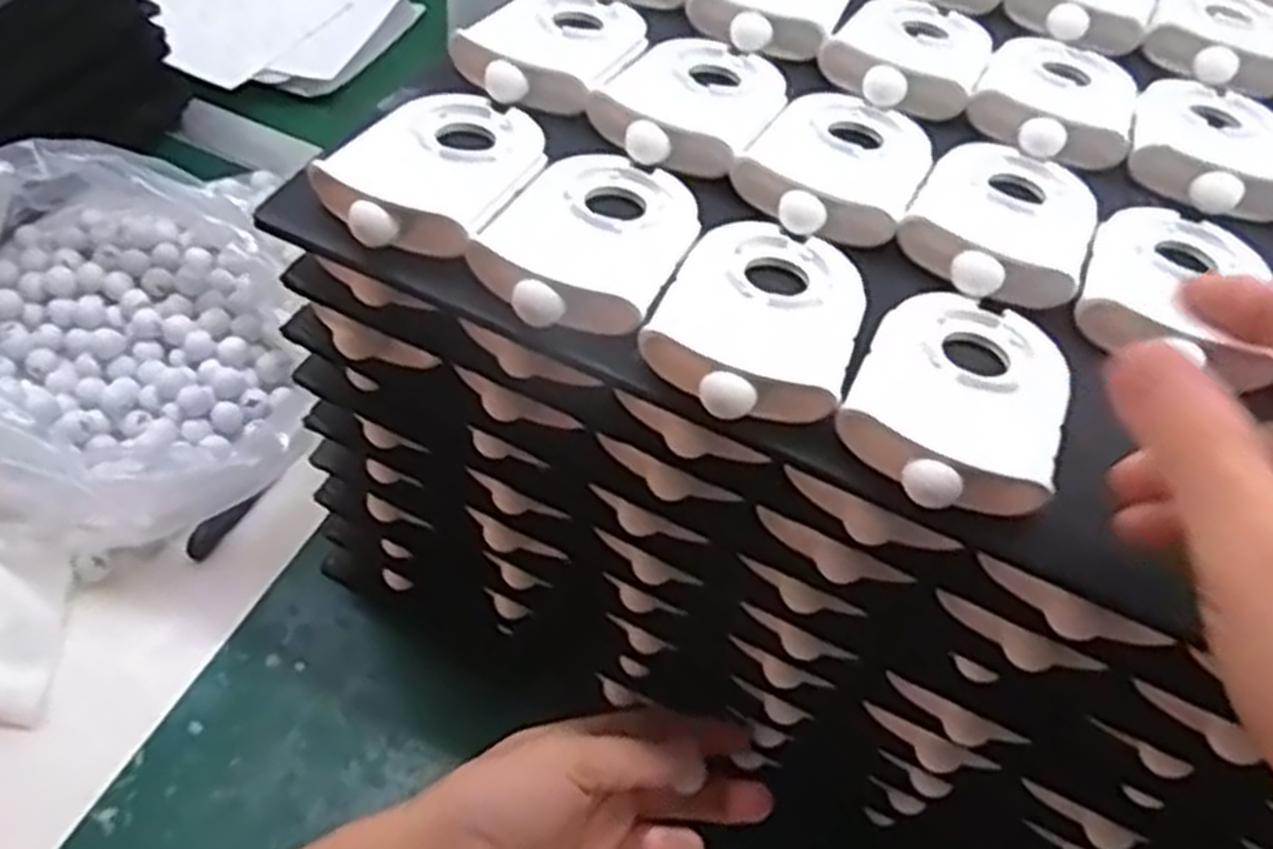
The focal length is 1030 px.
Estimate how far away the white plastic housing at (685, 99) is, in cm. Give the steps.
Opposite edges: (587, 102), (787, 102)
Real span: about 7.4 cm
Apparent span = 787 - 587 = 200 px
Depth = focal length * real span / apparent span = 1030 * 7.4 / 200 = 38.1 cm
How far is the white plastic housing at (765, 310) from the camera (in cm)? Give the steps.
Opposite edges: (638, 334), (858, 334)
Real span: about 6.7 cm
Apparent span = 858 - 638 = 220 px
Depth = focal length * real span / apparent span = 1030 * 6.7 / 220 = 31.4 cm
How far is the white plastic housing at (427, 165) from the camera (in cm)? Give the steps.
Opposite edges: (310, 164), (547, 162)
Real span: about 7.9 cm
Apparent span = sqrt((547 - 310)^2 + (164 - 162)^2) = 237 px
Depth = focal length * real span / apparent span = 1030 * 7.9 / 237 = 34.3 cm
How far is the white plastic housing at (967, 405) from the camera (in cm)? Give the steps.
Opposite edges: (837, 411), (1067, 411)
Real span: about 6.7 cm
Apparent span = 1067 - 837 = 230 px
Depth = focal length * real span / apparent span = 1030 * 6.7 / 230 = 30.0 cm
